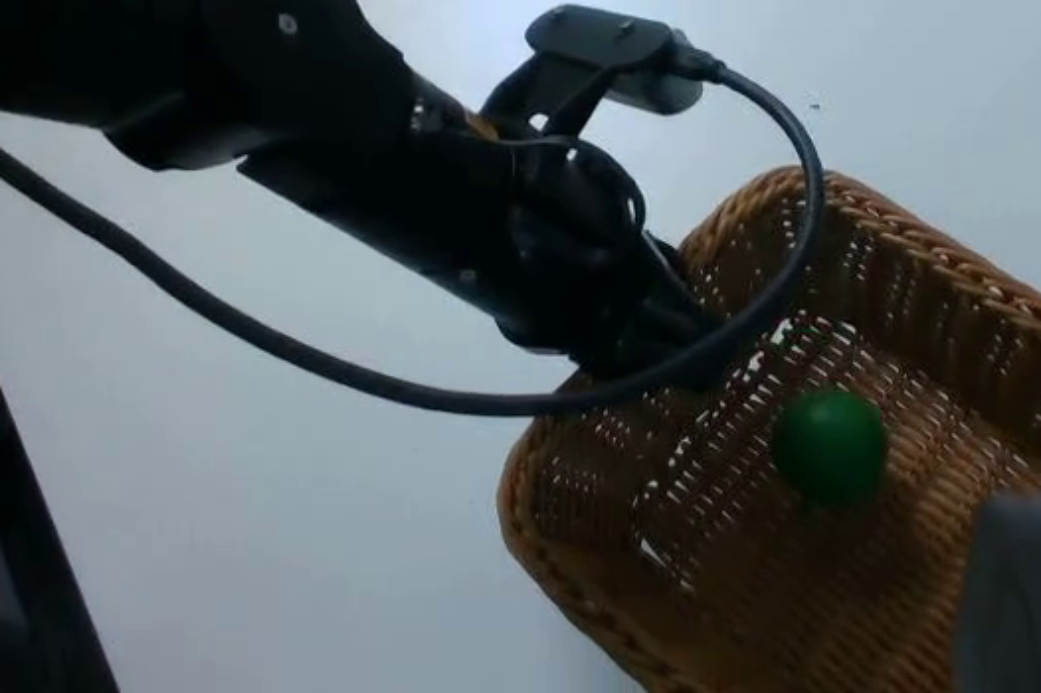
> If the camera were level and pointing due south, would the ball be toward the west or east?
West.
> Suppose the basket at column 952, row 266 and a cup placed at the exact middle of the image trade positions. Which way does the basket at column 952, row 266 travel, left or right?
Left.
